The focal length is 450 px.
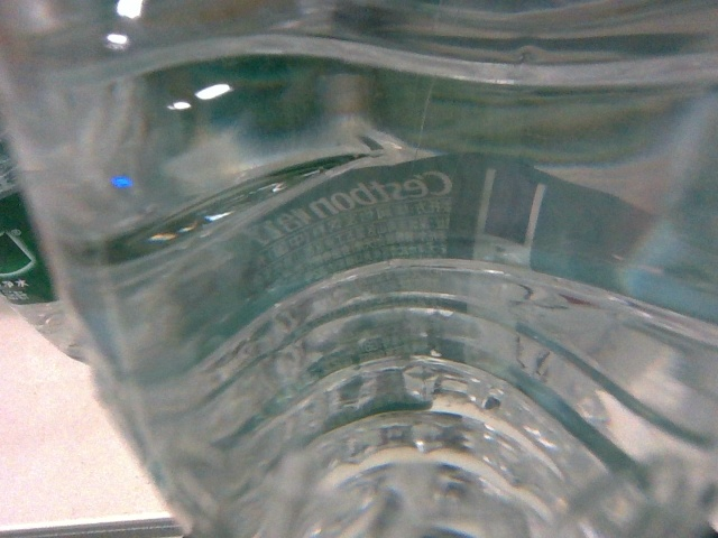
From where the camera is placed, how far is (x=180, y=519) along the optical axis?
18.7 cm

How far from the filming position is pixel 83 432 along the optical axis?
231 mm

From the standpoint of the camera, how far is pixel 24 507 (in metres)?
0.21

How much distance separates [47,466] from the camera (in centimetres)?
22.0

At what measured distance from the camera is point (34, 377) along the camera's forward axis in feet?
0.85

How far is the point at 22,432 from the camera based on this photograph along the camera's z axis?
23.5 cm

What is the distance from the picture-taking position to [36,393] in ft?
0.82

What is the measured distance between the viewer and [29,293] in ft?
0.60

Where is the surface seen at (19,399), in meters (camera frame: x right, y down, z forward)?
(-0.194, 0.066, 0.250)

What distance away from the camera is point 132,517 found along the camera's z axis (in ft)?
0.65
